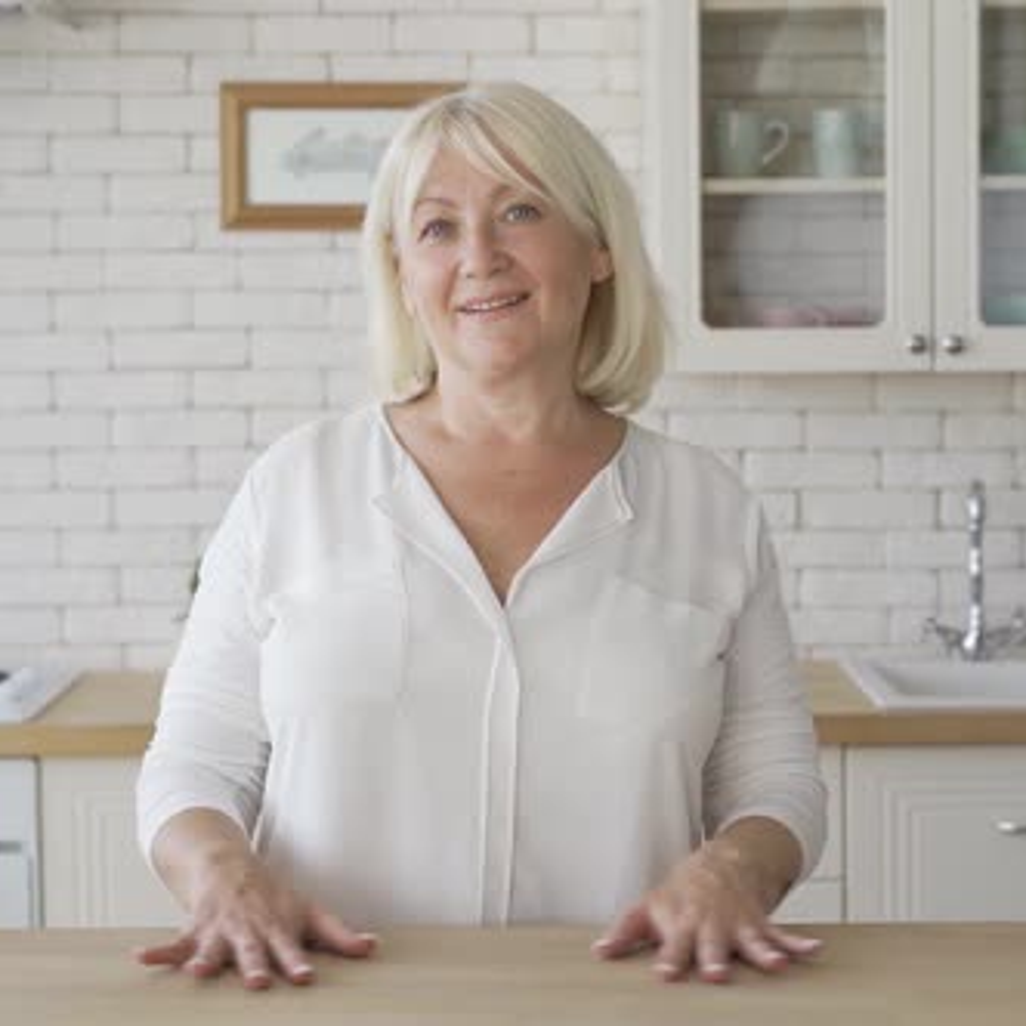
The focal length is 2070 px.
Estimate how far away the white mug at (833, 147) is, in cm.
354.1
